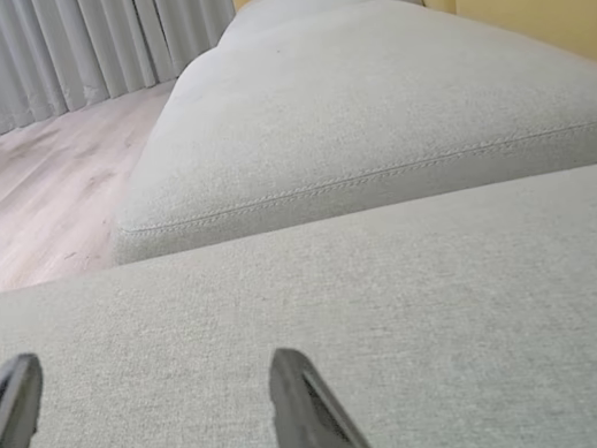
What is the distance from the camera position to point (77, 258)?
4.603 ft

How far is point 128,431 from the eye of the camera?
0.219 meters

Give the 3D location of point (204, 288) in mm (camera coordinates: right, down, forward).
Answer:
(-54, 37, 332)

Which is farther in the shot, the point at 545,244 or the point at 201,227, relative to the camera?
the point at 201,227

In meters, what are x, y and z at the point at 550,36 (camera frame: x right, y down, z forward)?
(0.339, -0.254, 0.952)

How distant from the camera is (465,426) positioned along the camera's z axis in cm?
20.1

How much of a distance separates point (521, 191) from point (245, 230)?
0.262m

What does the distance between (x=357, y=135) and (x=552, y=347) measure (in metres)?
0.405

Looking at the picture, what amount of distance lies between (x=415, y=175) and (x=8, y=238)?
1.480 meters

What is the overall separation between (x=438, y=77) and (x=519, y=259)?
437 millimetres

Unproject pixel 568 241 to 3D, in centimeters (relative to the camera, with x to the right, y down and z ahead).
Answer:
(12.4, 1.1, 30.7)

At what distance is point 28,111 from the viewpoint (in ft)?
11.993

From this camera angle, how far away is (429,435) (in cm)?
20.0

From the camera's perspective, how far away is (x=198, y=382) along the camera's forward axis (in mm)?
242

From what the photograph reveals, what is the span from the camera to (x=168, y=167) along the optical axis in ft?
2.189

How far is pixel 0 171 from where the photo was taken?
258.1 centimetres

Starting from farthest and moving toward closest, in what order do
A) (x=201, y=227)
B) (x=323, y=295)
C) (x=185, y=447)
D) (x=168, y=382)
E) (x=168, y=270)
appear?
(x=201, y=227) > (x=168, y=270) > (x=323, y=295) > (x=168, y=382) > (x=185, y=447)

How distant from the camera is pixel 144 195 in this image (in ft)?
2.057

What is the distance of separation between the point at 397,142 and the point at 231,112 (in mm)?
262

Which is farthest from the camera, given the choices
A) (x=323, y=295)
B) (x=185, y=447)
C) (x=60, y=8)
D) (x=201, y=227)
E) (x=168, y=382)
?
(x=60, y=8)

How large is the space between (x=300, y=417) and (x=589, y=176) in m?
0.348

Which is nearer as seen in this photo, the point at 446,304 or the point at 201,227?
the point at 446,304

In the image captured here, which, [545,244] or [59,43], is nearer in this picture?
[545,244]
